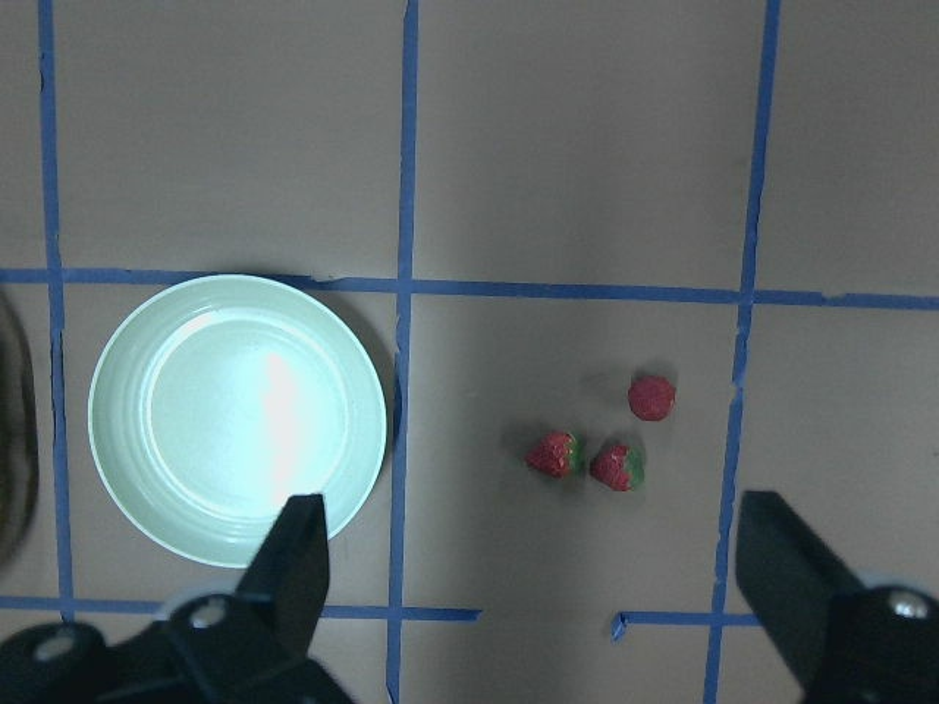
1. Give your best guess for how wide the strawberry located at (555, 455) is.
Roughly 3.1 cm.
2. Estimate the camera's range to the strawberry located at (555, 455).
Roughly 45.8 cm.
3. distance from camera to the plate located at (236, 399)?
Roughly 47.1 cm.
